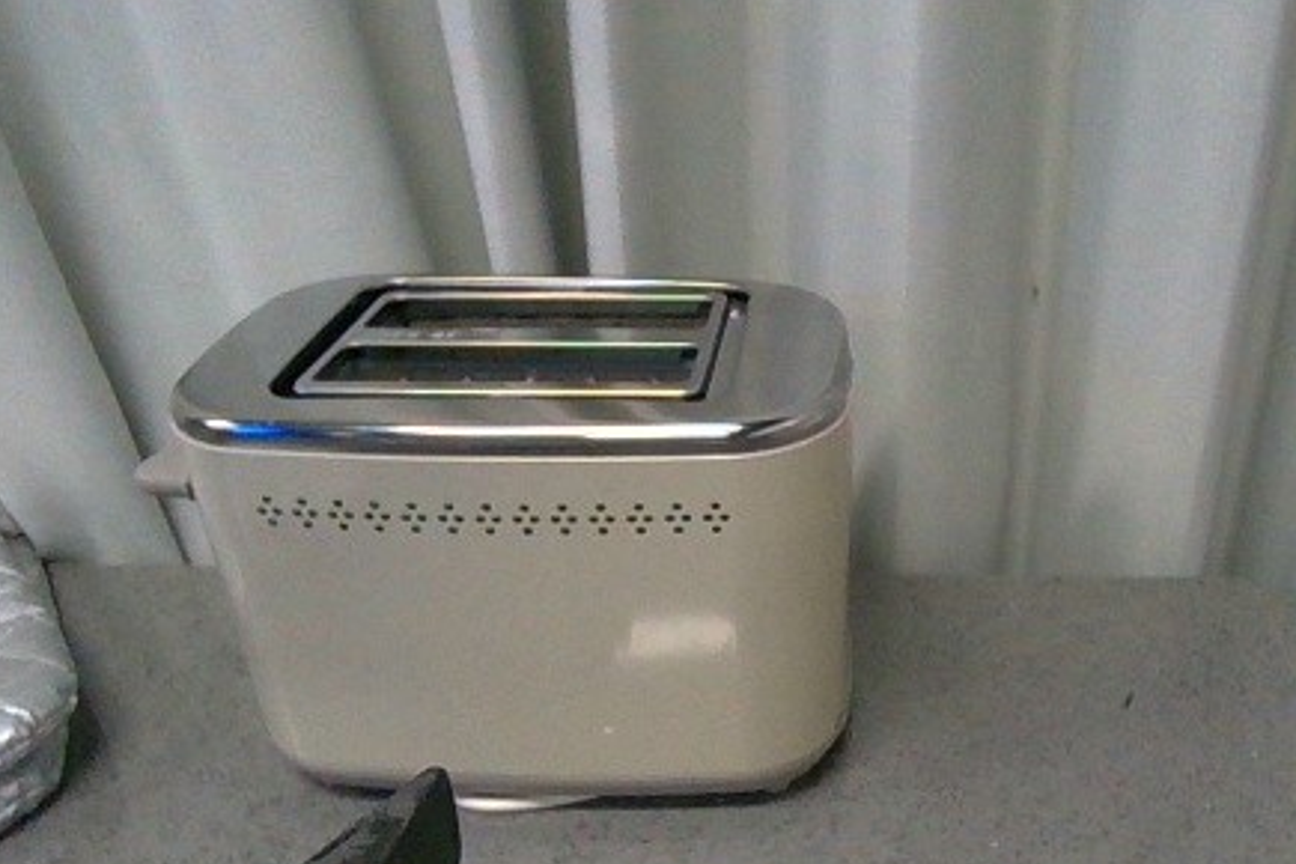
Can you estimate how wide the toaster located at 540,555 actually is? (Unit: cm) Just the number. 23.8
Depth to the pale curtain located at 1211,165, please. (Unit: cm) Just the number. 54.8
